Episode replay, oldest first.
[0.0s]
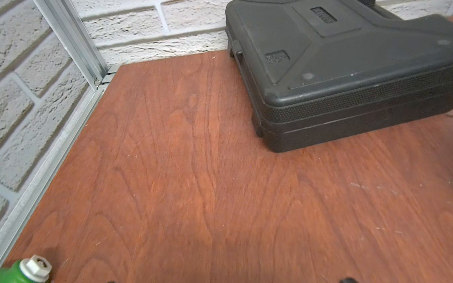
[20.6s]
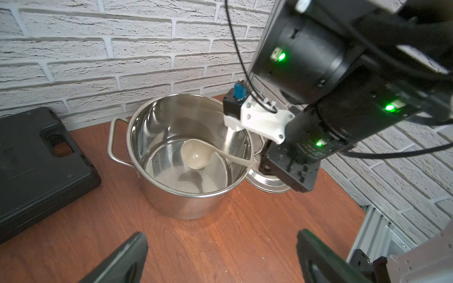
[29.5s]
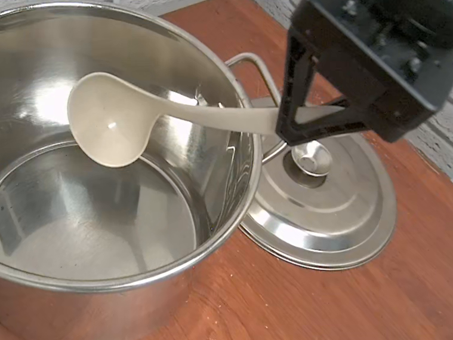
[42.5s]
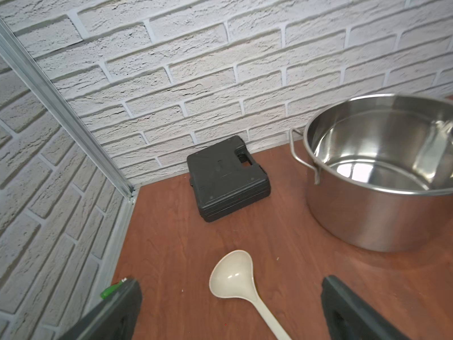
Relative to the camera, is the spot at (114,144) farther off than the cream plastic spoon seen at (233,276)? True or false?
True
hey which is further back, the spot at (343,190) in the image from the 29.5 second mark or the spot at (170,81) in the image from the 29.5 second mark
The spot at (343,190) in the image from the 29.5 second mark
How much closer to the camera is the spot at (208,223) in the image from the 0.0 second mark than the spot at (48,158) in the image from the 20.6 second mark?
142mm
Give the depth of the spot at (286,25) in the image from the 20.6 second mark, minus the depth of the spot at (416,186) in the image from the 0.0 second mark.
-50mm
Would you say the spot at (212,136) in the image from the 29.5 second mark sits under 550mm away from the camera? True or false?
True
